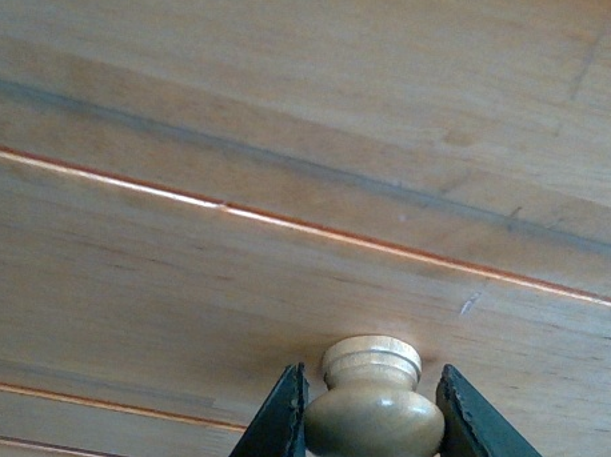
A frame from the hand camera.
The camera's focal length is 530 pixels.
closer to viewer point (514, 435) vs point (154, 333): point (514, 435)
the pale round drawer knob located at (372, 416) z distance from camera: 8.3 cm
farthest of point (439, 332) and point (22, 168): point (439, 332)
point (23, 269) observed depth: 8.7 cm
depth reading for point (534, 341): 9.3 cm
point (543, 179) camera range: 6.8 cm
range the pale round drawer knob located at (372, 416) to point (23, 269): 6.1 cm
